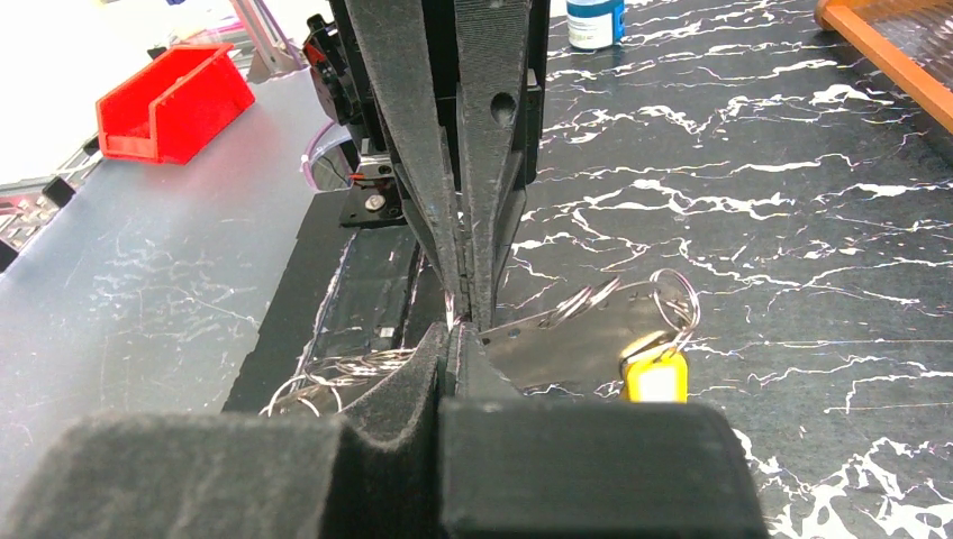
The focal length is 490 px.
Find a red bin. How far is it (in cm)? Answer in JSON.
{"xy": [166, 111], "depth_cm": 56.5}
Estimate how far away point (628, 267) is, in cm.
35.2
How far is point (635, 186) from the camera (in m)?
0.403
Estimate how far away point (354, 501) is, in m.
0.042
